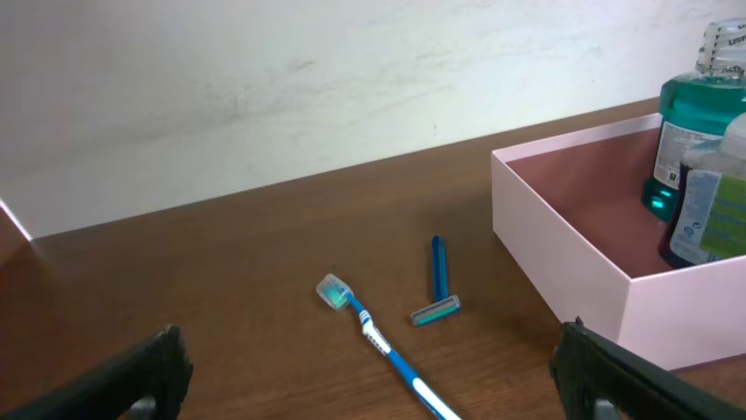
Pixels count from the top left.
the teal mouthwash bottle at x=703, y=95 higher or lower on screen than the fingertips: Higher
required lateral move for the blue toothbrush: Left
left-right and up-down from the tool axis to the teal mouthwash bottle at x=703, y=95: Right 10.1 inches / up 1.0 inches
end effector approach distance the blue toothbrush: 8.4 inches
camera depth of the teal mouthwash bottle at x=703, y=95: 11.5 inches
